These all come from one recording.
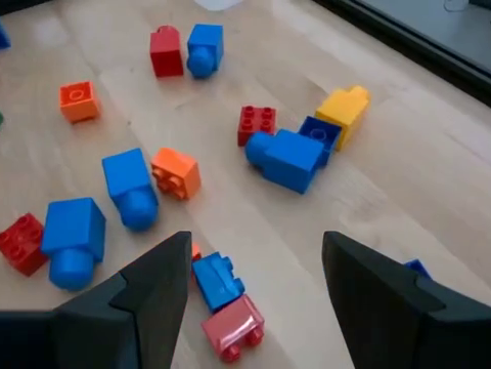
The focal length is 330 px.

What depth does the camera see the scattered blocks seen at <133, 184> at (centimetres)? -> About 24.0cm
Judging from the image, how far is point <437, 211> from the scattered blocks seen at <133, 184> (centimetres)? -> About 23.4cm
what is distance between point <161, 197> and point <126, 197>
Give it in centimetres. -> About 3.8cm
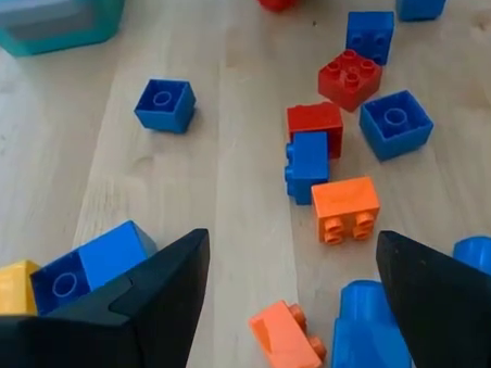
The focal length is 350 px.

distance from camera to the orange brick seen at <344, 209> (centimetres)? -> About 17.5cm
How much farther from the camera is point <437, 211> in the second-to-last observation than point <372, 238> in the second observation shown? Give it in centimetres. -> 7.0cm
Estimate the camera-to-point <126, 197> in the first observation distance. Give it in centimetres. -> About 23.6cm
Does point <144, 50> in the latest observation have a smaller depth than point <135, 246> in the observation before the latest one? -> Nope
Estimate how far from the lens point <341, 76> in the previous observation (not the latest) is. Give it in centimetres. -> About 36.1cm
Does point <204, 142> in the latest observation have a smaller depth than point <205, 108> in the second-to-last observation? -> Yep
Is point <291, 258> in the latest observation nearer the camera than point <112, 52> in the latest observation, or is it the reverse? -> Point <291, 258> in the latest observation
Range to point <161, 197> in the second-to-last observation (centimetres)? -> About 27.0cm
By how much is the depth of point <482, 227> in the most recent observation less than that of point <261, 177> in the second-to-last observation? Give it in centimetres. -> 9.6cm
